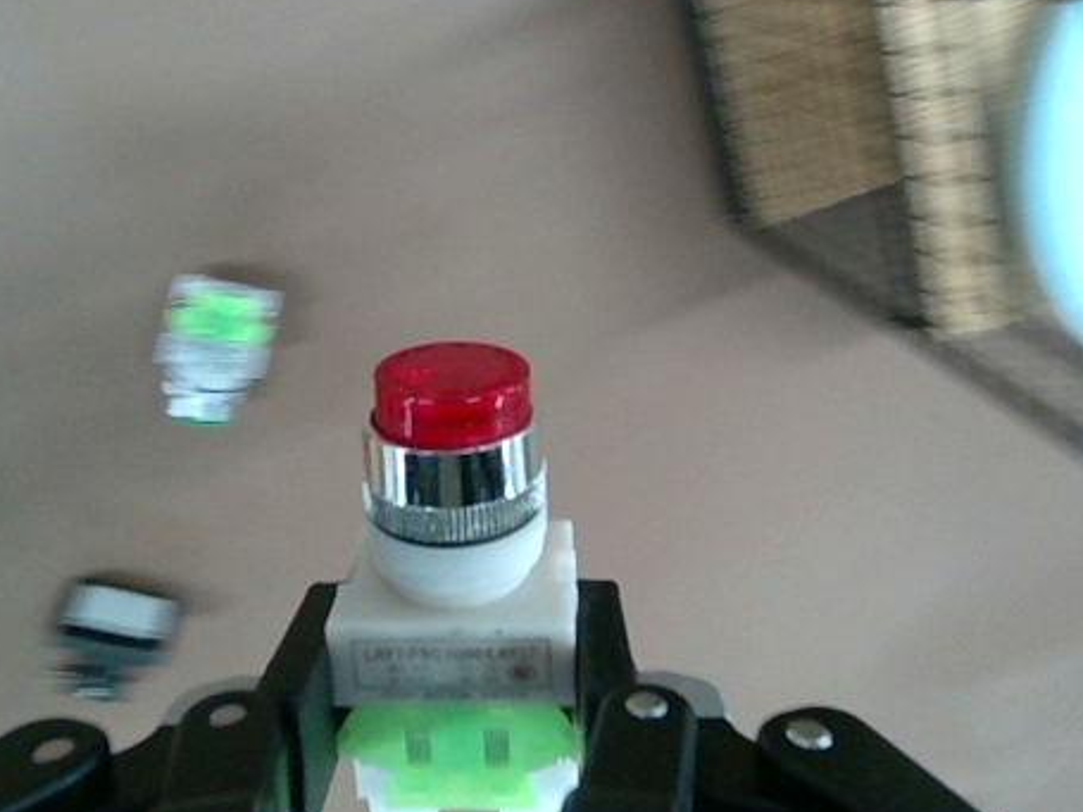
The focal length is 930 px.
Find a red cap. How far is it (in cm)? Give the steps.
Position in the image: (448, 394)
Endpoints: (377, 396), (529, 396)
Apparent span = 529 - 377 = 152 px
Physical span: about 2.2 cm
Distance from the camera = focal length * physical span / apparent span = 930 * 2.2 / 152 = 13.5 cm
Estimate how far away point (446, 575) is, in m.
0.14
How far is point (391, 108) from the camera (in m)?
0.40
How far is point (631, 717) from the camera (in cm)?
11.3
